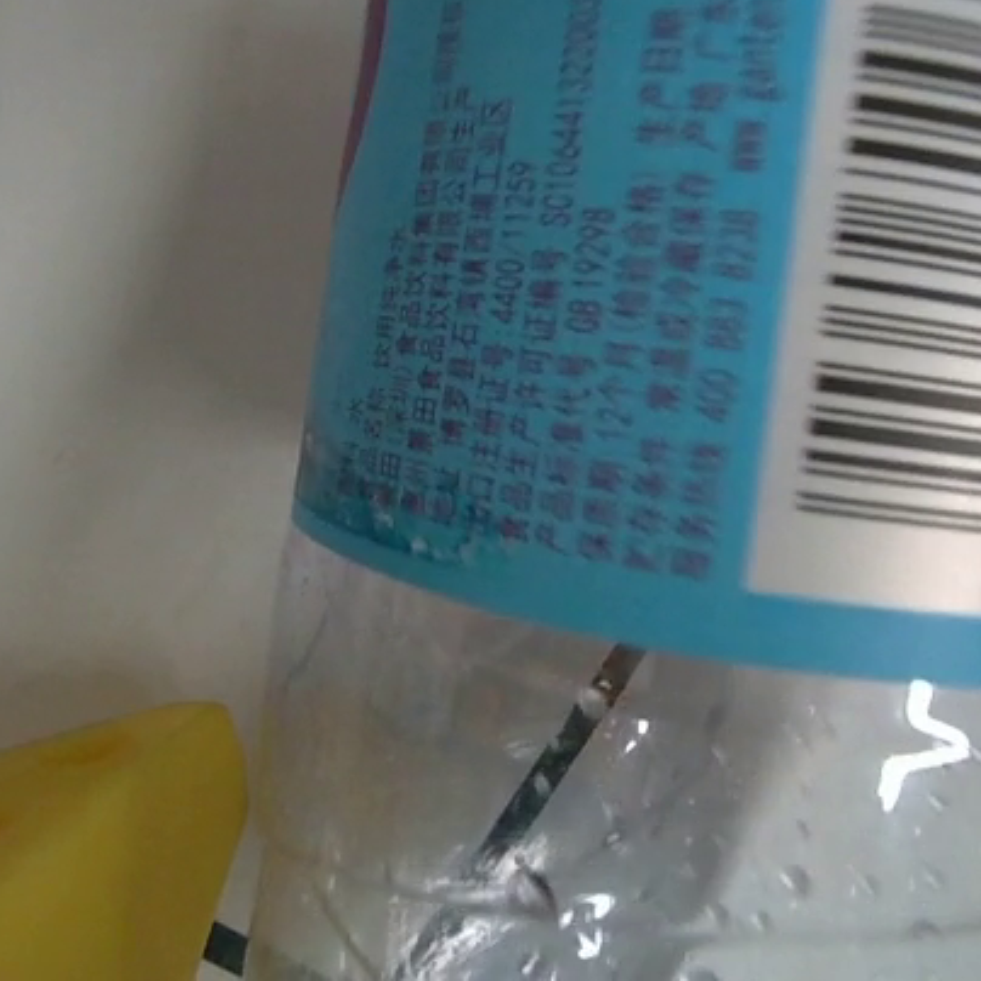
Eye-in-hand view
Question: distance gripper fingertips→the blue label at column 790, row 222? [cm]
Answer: 6.4 cm

